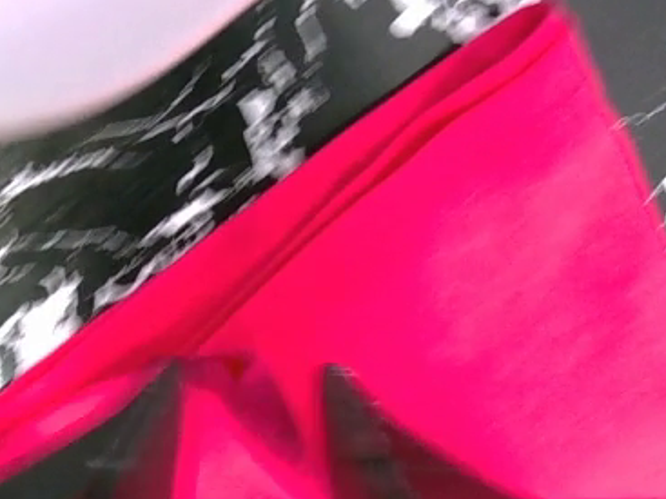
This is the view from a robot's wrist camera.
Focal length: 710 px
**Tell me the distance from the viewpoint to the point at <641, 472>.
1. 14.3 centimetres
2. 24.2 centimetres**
2

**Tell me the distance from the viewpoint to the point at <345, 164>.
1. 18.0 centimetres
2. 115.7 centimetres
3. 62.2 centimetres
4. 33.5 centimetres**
1

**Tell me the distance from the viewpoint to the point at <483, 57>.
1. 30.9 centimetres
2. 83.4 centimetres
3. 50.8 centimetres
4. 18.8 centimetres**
4

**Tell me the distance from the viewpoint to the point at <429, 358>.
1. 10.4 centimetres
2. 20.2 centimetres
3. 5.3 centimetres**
2

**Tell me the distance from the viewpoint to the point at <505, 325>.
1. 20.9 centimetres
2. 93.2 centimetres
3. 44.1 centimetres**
1

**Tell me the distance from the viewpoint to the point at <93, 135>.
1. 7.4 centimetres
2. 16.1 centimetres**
2

